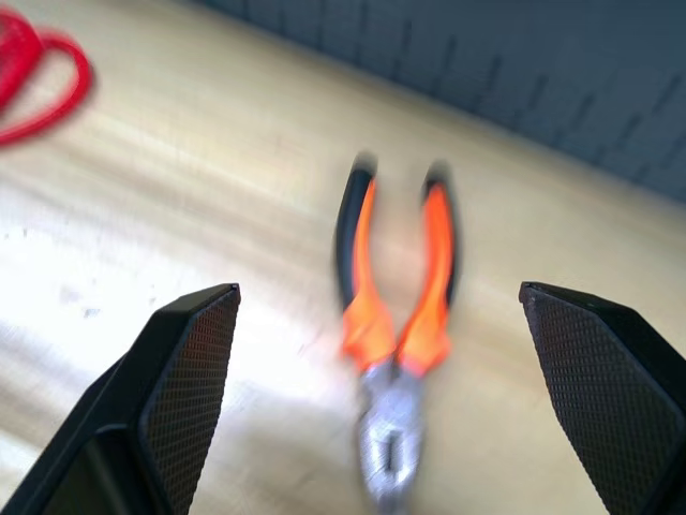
If you measured from the camera, would the orange-and-black pliers near 370,330 or point 252,207 be closer?
=> The orange-and-black pliers near 370,330
In this image, which is closer: point 359,287 or point 377,92?
=> Point 359,287
In this image, is point 389,274 over 3 inches away from the camera?
=> Yep
What's the distance to point 303,218 from the camera position?
=> 8.4 inches
Along the viewing direction, how far away is point 118,187?
=> 8.3 inches
Along the viewing direction, how far away is point 371,457?
=> 6.7 inches
Judging from the image, how far is point 252,207 from the orange-and-black pliers near 370,330?
=> 3.4 inches
